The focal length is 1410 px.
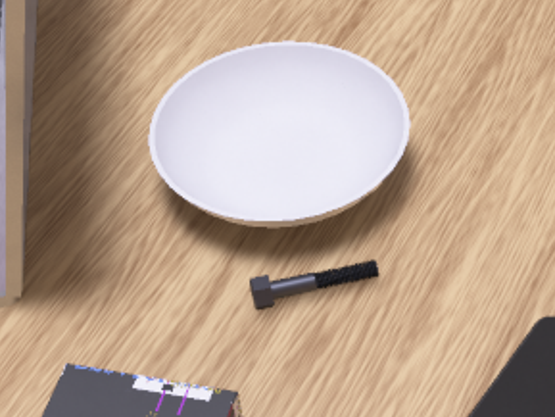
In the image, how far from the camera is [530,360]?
68.9cm

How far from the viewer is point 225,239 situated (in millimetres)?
774

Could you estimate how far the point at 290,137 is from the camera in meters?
0.82

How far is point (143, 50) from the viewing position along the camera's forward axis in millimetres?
890

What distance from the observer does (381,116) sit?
80.4 cm

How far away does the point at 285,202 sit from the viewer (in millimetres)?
784

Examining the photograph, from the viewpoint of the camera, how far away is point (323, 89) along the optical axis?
83.1 cm

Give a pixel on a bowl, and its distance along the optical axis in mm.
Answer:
[279, 133], 822 mm
